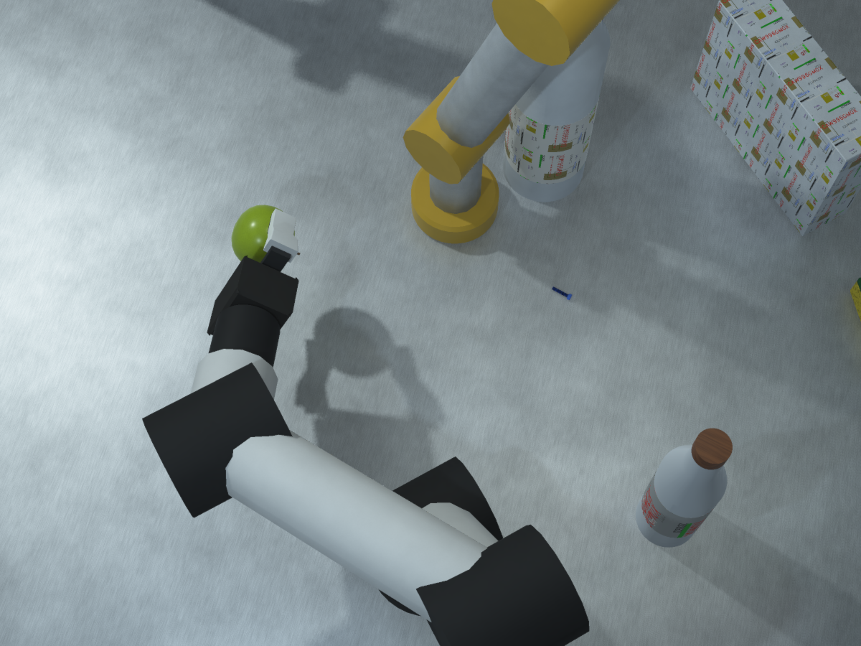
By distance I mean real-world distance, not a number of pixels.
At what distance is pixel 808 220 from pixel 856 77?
0.712 feet

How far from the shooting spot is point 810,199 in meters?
1.31

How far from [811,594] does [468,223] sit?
496mm

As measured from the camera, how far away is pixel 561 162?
4.267ft

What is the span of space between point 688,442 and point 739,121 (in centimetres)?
35.4

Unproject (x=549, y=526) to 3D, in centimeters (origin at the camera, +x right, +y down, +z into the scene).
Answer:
(11.5, 19.7, 123.9)

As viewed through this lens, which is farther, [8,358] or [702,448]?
[8,358]

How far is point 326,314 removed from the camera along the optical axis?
52.22 inches

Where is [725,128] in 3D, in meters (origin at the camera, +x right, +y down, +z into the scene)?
(0.323, -0.212, 1.399)

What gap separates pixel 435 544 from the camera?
0.96 metres

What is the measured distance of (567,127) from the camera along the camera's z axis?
48.73 inches

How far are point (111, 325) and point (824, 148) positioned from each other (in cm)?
73.6

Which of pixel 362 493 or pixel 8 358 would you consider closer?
pixel 362 493

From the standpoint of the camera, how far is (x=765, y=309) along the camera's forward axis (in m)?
1.33

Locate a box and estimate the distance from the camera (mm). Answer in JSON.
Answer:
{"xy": [783, 108], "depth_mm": 1270}

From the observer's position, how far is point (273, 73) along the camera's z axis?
1.44 m

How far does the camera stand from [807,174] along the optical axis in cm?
128.7

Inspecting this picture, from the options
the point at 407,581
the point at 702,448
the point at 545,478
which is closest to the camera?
the point at 407,581
